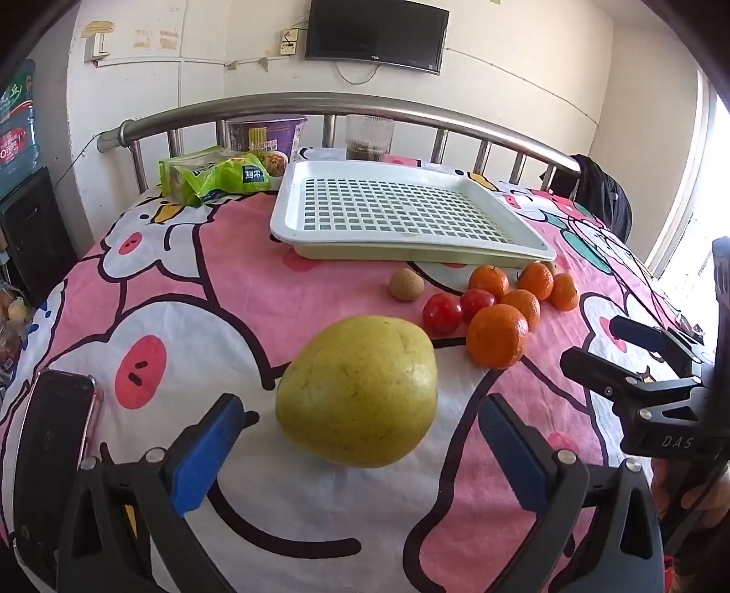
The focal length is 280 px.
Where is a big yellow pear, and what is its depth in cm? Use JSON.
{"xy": [356, 398], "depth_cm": 9.3}
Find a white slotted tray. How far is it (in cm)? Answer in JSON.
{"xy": [336, 209], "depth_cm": 31.0}
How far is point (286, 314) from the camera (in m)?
0.199
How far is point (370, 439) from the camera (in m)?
0.094
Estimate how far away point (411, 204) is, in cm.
35.4
